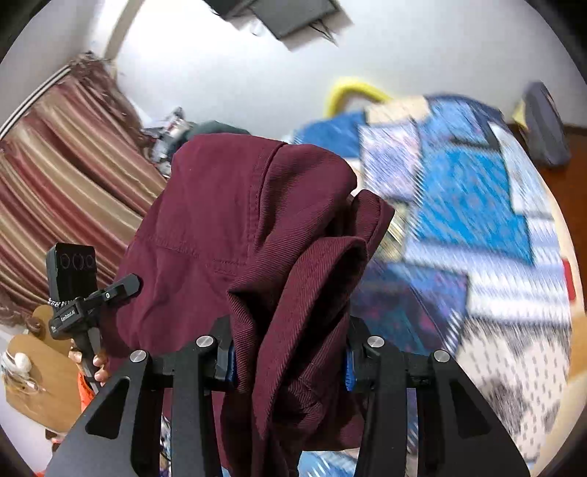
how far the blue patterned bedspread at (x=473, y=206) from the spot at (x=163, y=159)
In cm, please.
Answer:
Estimated: 205.2 cm.
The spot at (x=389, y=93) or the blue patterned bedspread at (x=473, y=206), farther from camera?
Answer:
Probably the spot at (x=389, y=93).
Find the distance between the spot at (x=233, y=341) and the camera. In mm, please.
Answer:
The camera is 75 mm from the spot at (x=233, y=341).
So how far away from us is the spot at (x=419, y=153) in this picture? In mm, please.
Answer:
The spot at (x=419, y=153) sits about 436 mm away.
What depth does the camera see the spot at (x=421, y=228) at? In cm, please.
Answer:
About 34.4 cm from the camera.
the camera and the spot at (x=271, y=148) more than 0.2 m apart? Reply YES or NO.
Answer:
NO
